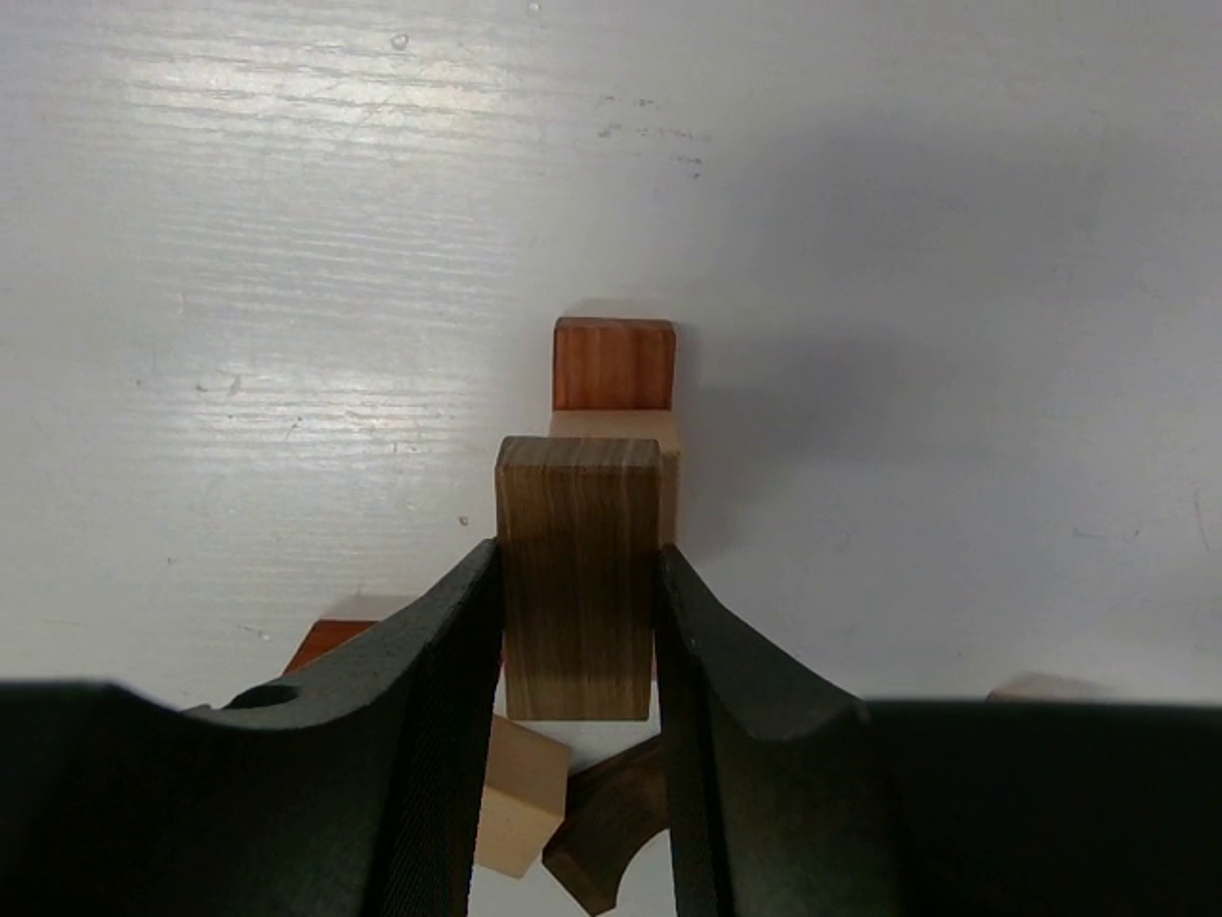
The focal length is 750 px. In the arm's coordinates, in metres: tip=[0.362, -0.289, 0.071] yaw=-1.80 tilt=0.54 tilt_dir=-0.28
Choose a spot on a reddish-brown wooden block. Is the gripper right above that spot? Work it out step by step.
Reddish-brown wooden block: at (611, 365)
Where the gripper would land: (578, 552)
Gap right in the picture ≈ 0.007 m
Gap up in the picture ≈ 0.028 m
Picture right, in the arm's axes = (cos(yaw), sin(yaw)) = (cos(-1.80), sin(-1.80)) = (-0.227, -0.974)
Picture up, in the arm's axes = (-sin(yaw), cos(yaw)) = (0.974, -0.227)
Move = gap right × picture right + gap up × picture up = 0.007 × (-0.227, -0.974) + 0.028 × (0.974, -0.227) = (0.026, -0.013) m
New position = tip + move = (0.362, -0.289) + (0.026, -0.013) = (0.388, -0.302) m
Length of the move = √(0.026² + (-0.013)²) = 0.029 m
Lined up (within 0.02 m)? 0.029 ≥ 0.02, so no
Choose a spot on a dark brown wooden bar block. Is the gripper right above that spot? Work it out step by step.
Dark brown wooden bar block: at (579, 526)
Where the gripper would land: (578, 552)
Gap right in the picture ≈ 0.001 m
Gap up in the picture ≈ 0.010 m
Picture right, in the arm's axes = (cos(yaw), sin(yaw)) = (cos(-1.80), sin(-1.80)) = (-0.227, -0.974)
Picture up, in the arm's axes = (-sin(yaw), cos(yaw)) = (0.974, -0.227)
Move = gap right × picture right + gap up × picture up = 0.001 × (-0.227, -0.974) + 0.010 × (0.974, -0.227) = (0.010, -0.003) m
New position = tip + move = (0.362, -0.289) + (0.010, -0.003) = (0.372, -0.292) m
Length of the move = √(0.010² + (-0.003)²) = 0.010 m
Lined up (within 0.02 m)? 0.010 < 0.02, so yes
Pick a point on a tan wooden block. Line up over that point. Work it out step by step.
Tan wooden block: at (652, 446)
Where the gripper would land: (578, 552)
Gap right in the picture ≈ 0.014 m
Gap up in the picture ≈ 0.024 m
Picture right, in the arm's axes = (cos(yaw), sin(yaw)) = (cos(-1.80), sin(-1.80)) = (-0.227, -0.974)
Picture up, in the arm's axes = (-sin(yaw), cos(yaw)) = (0.974, -0.227)
Move = gap right × picture right + gap up × picture up = 0.014 × (-0.227, -0.974) + 0.024 × (0.974, -0.227) = (0.020, -0.019) m
New position = tip + move = (0.362, -0.289) + (0.020, -0.019) = (0.382, -0.308) m
Length of the move = √(0.020² + (-0.019)²) = 0.028 m
Already lined up (within 0.02 m)? 0.028 ≥ 0.02, so no
